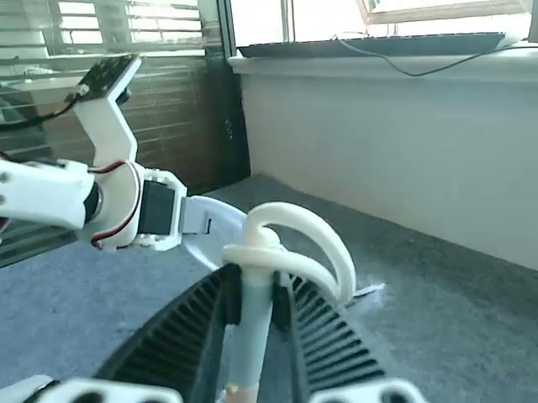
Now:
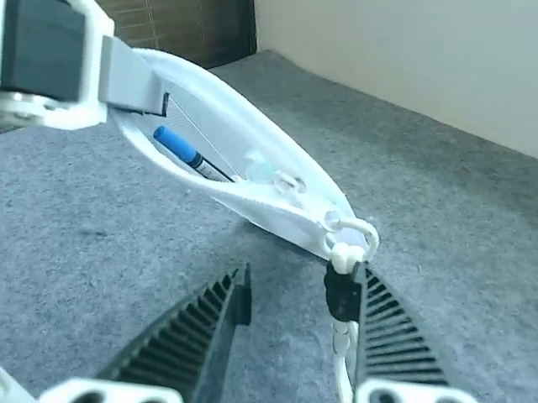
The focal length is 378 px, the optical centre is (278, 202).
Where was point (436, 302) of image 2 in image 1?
[404, 369]
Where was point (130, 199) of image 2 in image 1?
[155, 301]
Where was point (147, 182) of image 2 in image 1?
[168, 286]
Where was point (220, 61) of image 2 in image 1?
[222, 184]
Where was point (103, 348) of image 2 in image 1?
out of view
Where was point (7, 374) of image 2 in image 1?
out of view
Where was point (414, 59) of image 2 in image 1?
[375, 179]
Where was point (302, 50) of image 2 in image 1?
[289, 173]
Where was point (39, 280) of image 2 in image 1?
[85, 371]
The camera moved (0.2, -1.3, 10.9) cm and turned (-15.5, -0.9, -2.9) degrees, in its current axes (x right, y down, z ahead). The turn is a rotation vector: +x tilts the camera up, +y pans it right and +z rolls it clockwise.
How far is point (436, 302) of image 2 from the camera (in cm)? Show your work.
Same point in image 1: (404, 369)
Lens distortion: small
With the camera's turn undone = (404, 369) rotated by (15.5, 0.9, 2.9) degrees = (395, 264)
Shift in x = 395 - 436 = -41 px
Pixels from centre = 395 - 278 = 117 px
Depth = (focal length * move right - pixels from centre * move ahead) / shift = (378 * 0.2 - 117 * 10.9) / (-41) = (75.6 - 1275.3) / (-41) = -1199.7 / (-41) = 29.3 cm
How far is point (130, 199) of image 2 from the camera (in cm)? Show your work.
Same point in image 1: (155, 301)
Lens distortion: small
With the camera's turn undone = (155, 301) rotated by (15.5, 0.9, 2.9) degrees = (163, 190)
Shift in x = 163 - 130 = 33 px
Pixels from centre = 163 - 278 = -115 px
Depth = (focal length * move right - pixels from centre * move ahead) / shift = (378 * 0.2 - (-115) * 10.9) / 33 = (75.6 - (-1253.5)) / 33 = 1329.1 / 33 = 40.3 cm
